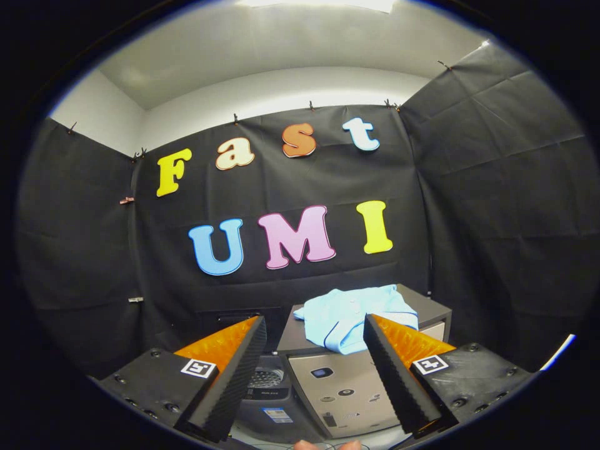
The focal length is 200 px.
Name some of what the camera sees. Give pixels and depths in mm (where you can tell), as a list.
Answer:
- washing machine (267, 390)
- grey box (341, 380): 313 mm
- light blue shirt (347, 315): 424 mm

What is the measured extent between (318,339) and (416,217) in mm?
992

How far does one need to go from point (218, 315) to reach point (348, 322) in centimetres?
52.9

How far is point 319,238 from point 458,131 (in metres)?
1.02

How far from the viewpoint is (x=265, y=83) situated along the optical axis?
1.26 metres

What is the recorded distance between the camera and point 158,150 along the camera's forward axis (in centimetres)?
116.1

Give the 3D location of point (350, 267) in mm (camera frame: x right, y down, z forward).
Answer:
(263, 255, 1021)

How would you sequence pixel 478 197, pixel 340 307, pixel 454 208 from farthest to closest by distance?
pixel 454 208 > pixel 478 197 > pixel 340 307

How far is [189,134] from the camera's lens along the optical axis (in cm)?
121.1

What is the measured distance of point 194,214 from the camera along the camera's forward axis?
1.08 meters

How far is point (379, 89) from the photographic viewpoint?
48.06 inches

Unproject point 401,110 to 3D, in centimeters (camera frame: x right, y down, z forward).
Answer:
(68.8, -93.6, 109.5)

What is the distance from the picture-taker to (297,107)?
3.958ft

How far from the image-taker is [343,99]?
47.56 inches

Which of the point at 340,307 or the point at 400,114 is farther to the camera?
the point at 400,114

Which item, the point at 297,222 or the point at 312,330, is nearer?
the point at 312,330

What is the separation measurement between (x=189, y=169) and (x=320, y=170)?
82.1 centimetres

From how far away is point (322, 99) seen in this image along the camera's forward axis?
1.21 m
